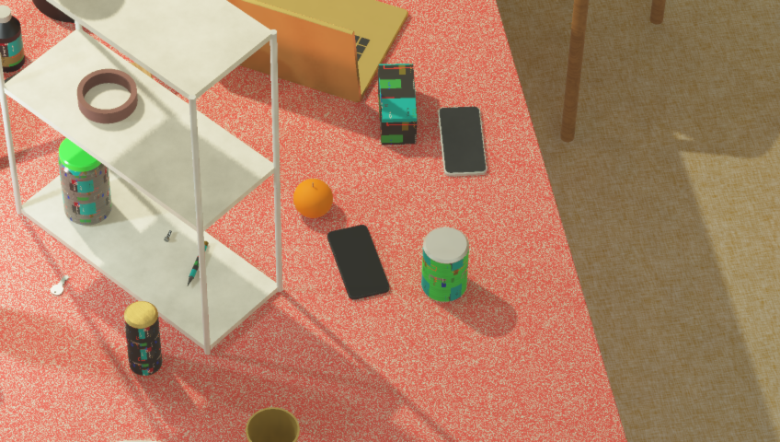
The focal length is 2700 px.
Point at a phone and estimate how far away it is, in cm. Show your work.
Location: (462, 141)
Edges: (441, 143), (483, 138)
Span in pixels = sqrt((483 - 441)**2 + (143 - 138)**2) = 42 px
True span ~ 7.2 cm
Distance from the camera = focal length * true span / span in pixels = 2700 * 7.2 / 42 = 462.9 cm
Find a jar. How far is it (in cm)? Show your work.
Location: (84, 185)
Edges: (60, 183), (109, 177)
Span in pixels = sqrt((109 - 60)**2 + (183 - 177)**2) = 49 px
True span ~ 7.9 cm
Distance from the camera = focal length * true span / span in pixels = 2700 * 7.9 / 49 = 435.3 cm
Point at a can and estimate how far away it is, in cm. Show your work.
Location: (143, 338)
Edges: (126, 339), (159, 337)
Span in pixels = sqrt((159 - 126)**2 + (339 - 337)**2) = 33 px
True span ~ 5.1 cm
Distance from the camera = focal length * true span / span in pixels = 2700 * 5.1 / 33 = 417.3 cm
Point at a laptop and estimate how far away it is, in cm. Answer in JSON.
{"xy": [325, 43], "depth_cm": 451.8}
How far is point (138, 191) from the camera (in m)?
4.500
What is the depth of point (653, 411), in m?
4.990
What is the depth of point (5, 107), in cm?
427.3
